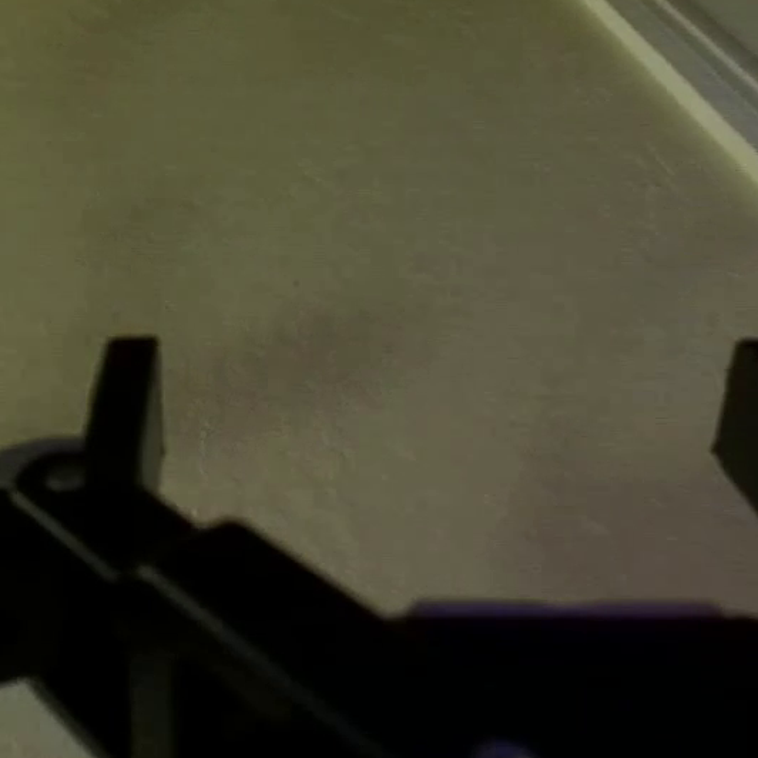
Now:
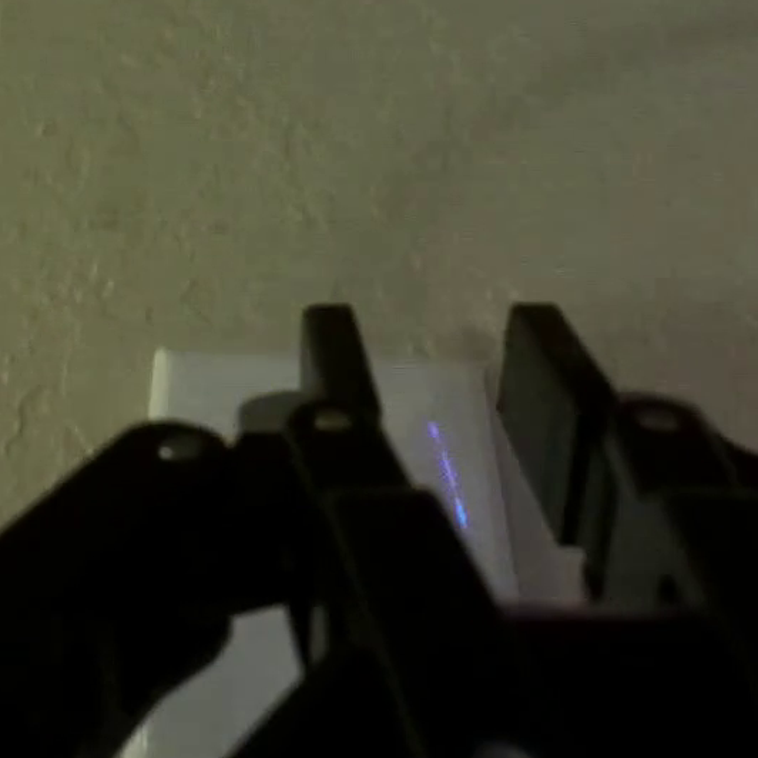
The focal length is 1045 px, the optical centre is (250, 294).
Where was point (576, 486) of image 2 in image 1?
on the gripper
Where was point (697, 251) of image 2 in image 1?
out of view
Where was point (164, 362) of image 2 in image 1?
out of view
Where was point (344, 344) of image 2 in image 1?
on the gripper
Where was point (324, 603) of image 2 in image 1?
on the gripper
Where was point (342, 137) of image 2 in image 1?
out of view
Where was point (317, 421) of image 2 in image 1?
on the gripper
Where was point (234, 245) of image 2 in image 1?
out of view
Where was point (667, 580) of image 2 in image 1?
on the gripper
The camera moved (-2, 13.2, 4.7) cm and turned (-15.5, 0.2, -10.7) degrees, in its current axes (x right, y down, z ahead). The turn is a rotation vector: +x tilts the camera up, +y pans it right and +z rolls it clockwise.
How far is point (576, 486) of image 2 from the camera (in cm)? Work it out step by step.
Match in image 1: it moves with the camera, so can't triangulate
Depth ≈ 14.1 cm
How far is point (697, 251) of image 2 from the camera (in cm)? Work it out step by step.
Match in image 1: out of view, so can't triangulate
Depth ≈ 29.1 cm
